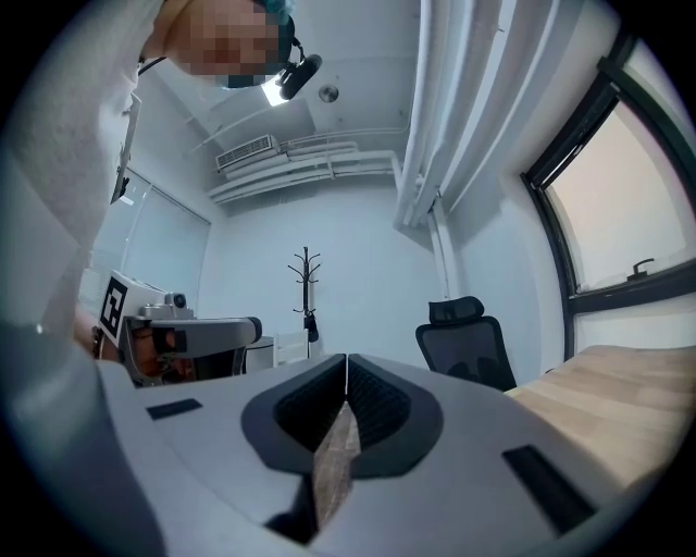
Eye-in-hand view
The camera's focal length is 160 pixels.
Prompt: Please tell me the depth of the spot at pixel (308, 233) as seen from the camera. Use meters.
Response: 2.055 meters.

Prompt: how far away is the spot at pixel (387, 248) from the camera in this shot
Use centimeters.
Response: 187.9 centimeters.

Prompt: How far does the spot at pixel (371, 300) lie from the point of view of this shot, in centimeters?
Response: 174.7 centimeters.

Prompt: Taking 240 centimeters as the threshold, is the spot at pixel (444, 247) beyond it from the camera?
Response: No.

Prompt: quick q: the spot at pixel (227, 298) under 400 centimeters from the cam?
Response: Yes.

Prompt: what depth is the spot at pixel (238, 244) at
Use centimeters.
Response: 216.4 centimeters.

